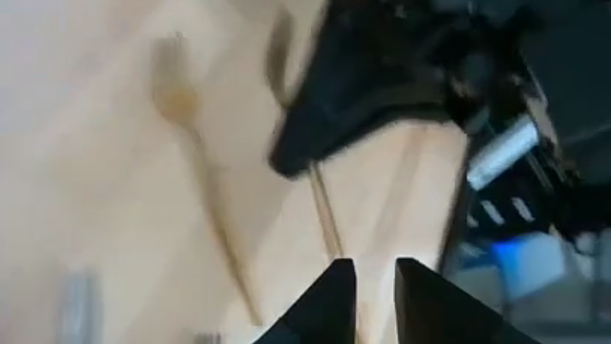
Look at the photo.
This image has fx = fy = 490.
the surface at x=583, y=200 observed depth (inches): 26
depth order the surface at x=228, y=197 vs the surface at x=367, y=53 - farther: surface at x=228, y=197
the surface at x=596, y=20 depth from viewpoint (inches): 7
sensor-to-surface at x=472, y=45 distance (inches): 7
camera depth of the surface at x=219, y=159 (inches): 12
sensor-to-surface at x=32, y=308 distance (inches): 9
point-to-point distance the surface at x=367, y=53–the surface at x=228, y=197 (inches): 6
